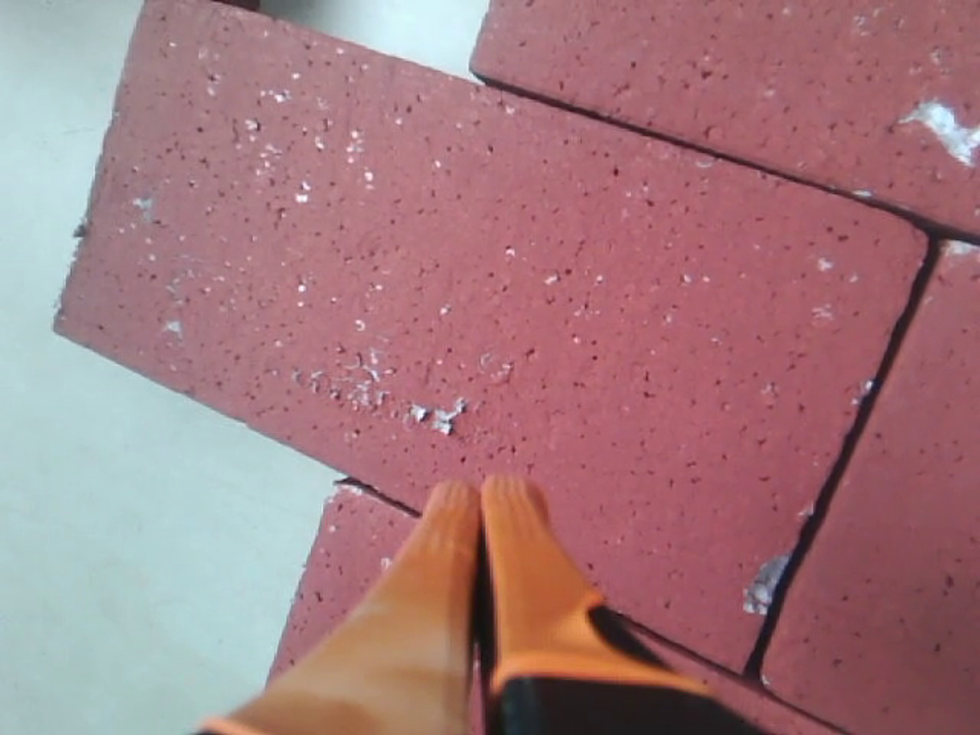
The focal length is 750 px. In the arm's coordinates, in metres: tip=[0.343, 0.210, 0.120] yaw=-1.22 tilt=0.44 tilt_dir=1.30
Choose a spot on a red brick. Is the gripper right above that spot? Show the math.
Red brick: at (876, 643)
Spot straight below the gripper: (597, 426)
Offset right in the picture ~ 0.069 m
Offset up in the picture ~ -0.045 m
Picture right, in the arm's axes = (cos(yaw), sin(yaw)) = (cos(-1.22), sin(-1.22)) = (0.344, -0.939)
Picture up, in the arm's axes = (-sin(yaw), cos(yaw)) = (0.939, 0.344)
Move = offset right * picture right + offset up * picture up = 0.069 * (0.344, -0.939) + (-0.045) * (0.939, 0.344) = (-0.019, -0.080) m
New position = tip + move = (0.343, 0.210) + (-0.019, -0.080) = (0.324, 0.130) m
Length of the move = sqrt((-0.019)**2 + (-0.080)**2) = 0.082 m
Lined up (within 0.02 m)? 0.082 >= 0.02, so no
